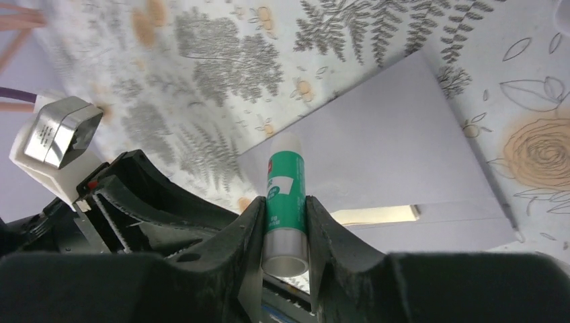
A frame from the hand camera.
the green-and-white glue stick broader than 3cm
no

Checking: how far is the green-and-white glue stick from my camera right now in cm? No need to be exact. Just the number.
11

